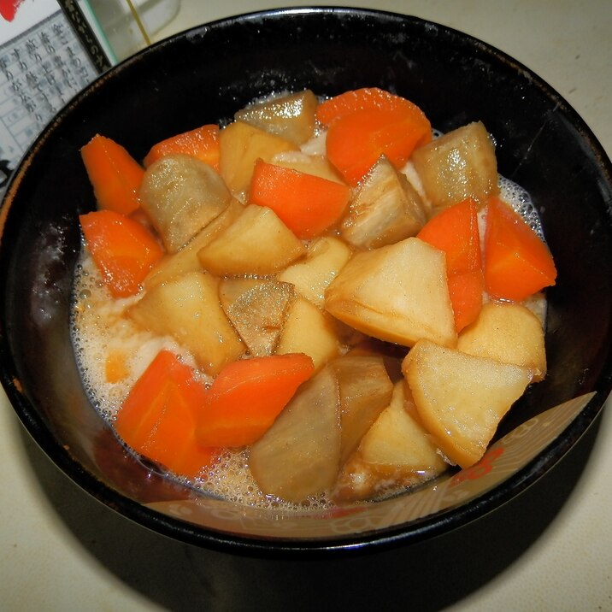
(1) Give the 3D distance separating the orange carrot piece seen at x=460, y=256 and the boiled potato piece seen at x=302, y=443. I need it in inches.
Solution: 2.7 inches
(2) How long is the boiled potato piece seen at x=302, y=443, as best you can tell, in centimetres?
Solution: 3.4 centimetres
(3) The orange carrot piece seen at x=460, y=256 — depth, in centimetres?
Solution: 25.8 centimetres
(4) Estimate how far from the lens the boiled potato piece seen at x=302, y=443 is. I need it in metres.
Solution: 0.234 metres
